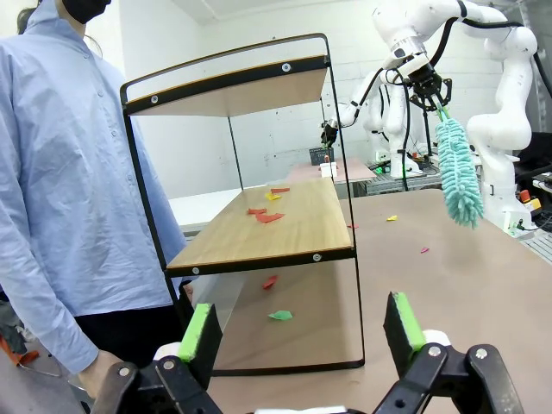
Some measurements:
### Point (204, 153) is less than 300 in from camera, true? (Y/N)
Y

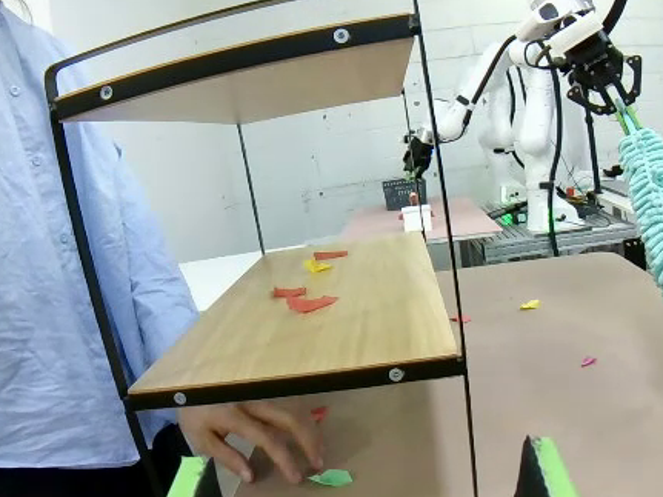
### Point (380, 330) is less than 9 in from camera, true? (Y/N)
N

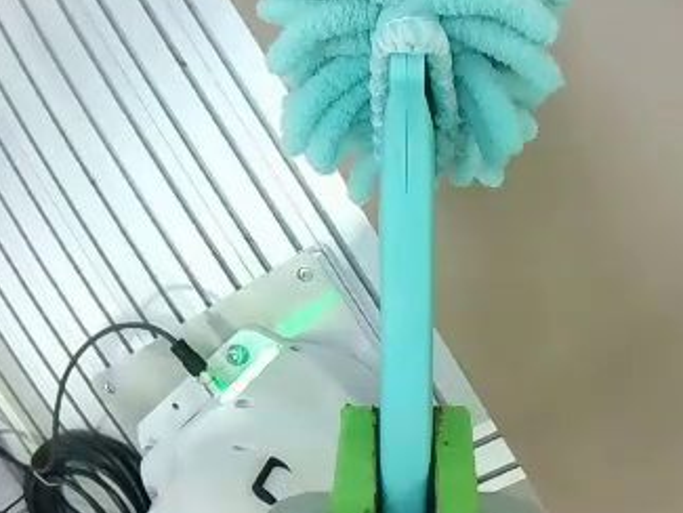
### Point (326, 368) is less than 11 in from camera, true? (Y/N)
N

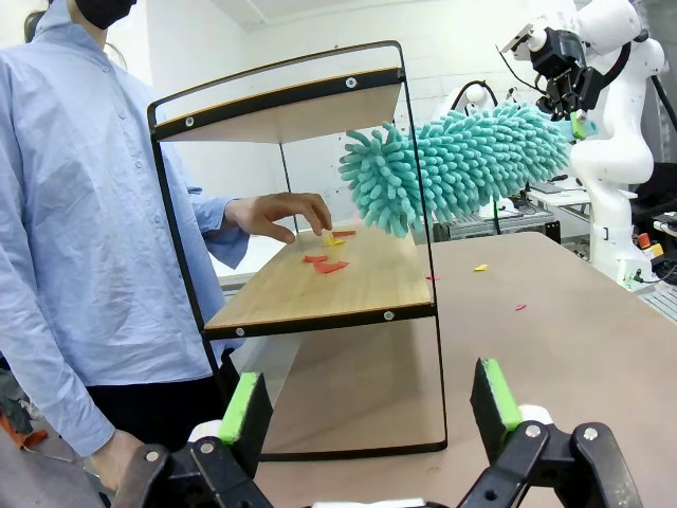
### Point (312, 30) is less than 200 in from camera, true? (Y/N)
Y

